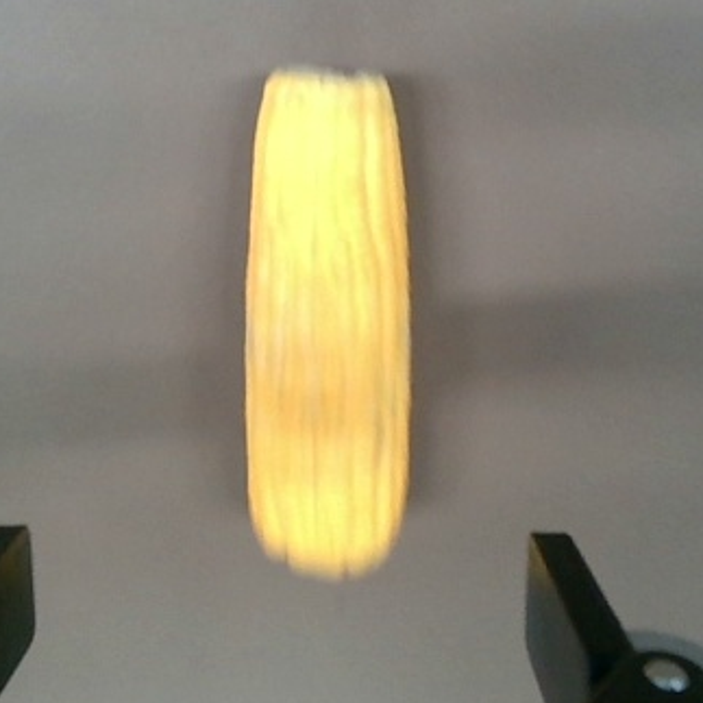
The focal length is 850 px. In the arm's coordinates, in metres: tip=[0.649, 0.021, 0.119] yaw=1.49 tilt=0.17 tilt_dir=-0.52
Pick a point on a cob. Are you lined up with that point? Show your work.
Cob: at (331, 318)
Where the gripper would land: (322, 378)
Offset right in the picture ~ 0.003 m
Offset up in the picture ~ 0.018 m
Picture right, in the arm's axes = (cos(yaw), sin(yaw)) = (cos(1.49), sin(1.49)) = (0.081, 0.997)
Picture up, in the arm's axes = (-sin(yaw), cos(yaw)) = (-0.997, 0.081)
Move = offset right * picture right + offset up * picture up = 0.003 * (0.081, 0.997) + 0.018 * (-0.997, 0.081) = (-0.018, 0.004) m
New position = tip + move = (0.649, 0.021) + (-0.018, 0.004) = (0.631, 0.025) m
Distance to move = sqrt((-0.018)**2 + 0.004**2) = 0.018 m
Lined up (within 0.02 m)? 0.018 < 0.02, so yes
